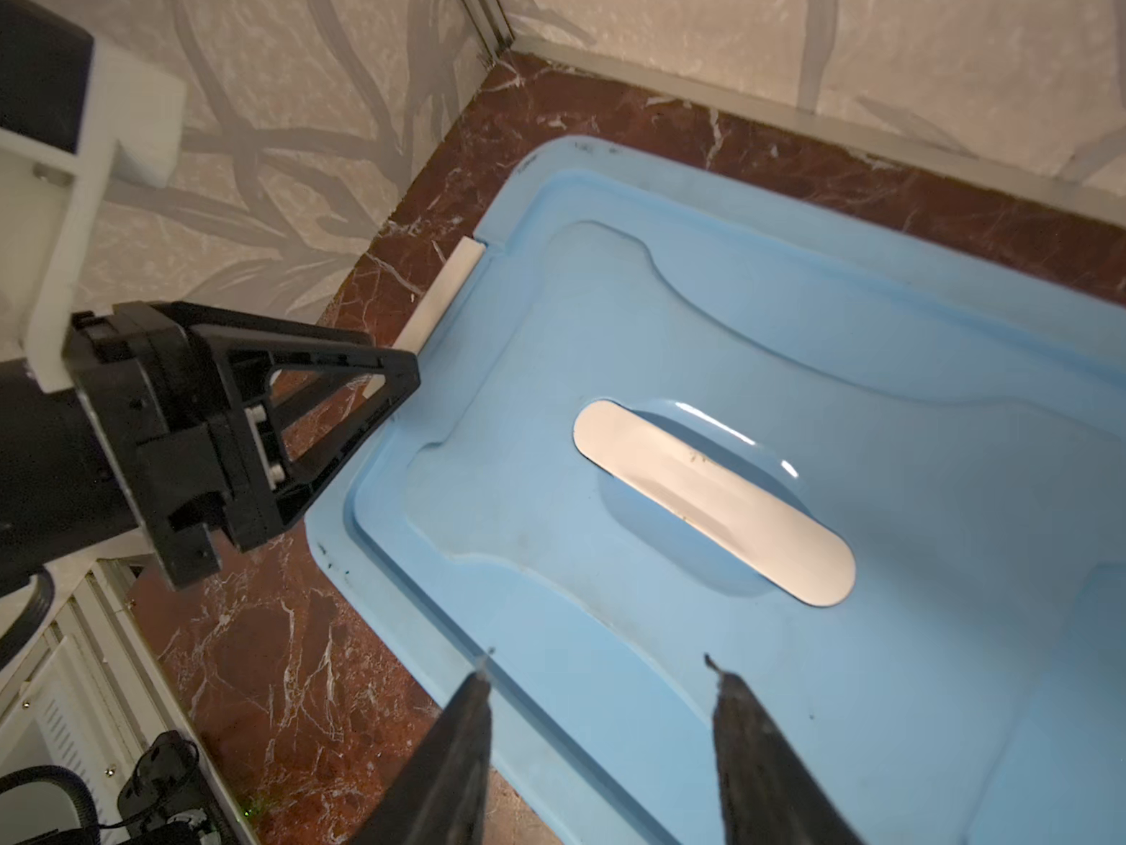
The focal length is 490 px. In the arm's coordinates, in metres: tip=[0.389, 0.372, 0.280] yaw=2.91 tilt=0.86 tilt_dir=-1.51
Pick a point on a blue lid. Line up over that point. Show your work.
Blue lid: at (1043, 456)
Where the gripper would land: (671, 652)
Gap right in the picture ≈ 0.123 m
Gap up in the picture ≈ 0.056 m
Picture right, in the arm's axes = (cos(yaw), sin(yaw)) = (cos(2.91), sin(2.91)) = (-0.973, 0.230)
Picture up, in the arm's axes = (-sin(yaw), cos(yaw)) = (-0.230, -0.973)
Move = gap right × picture right + gap up × picture up = 0.123 × (-0.973, 0.230) + 0.056 × (-0.230, -0.973) = (-0.133, -0.026) m
New position = tip + move = (0.389, 0.372) + (-0.133, -0.026) = (0.256, 0.346) m
Length of the move = √((-0.133)² + (-0.026)²) = 0.136 m
Lined up to begin with (within 0.02 m)? 0.136 ≥ 0.02, so no
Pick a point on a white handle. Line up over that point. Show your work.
White handle: at (798, 555)
Where the gripper would land: (671, 652)
Gap right in the picture ≈ 0.046 m
Gap up in the picture ≈ 0.029 m
Picture right, in the arm's axes = (cos(yaw), sin(yaw)) = (cos(2.91), sin(2.91)) = (-0.973, 0.230)
Picture up, in the arm's axes = (-sin(yaw), cos(yaw)) = (-0.230, -0.973)
Move = gap right × picture right + gap up × picture up = 0.046 × (-0.973, 0.230) + 0.029 × (-0.230, -0.973) = (-0.051, -0.018) m
New position = tip + move = (0.389, 0.372) + (-0.051, -0.018) = (0.338, 0.354) m
Length of the move = √((-0.051)² + (-0.018)²) = 0.054 m
Lined up to begin with (within 0.02 m)? 0.054 ≥ 0.02, so no
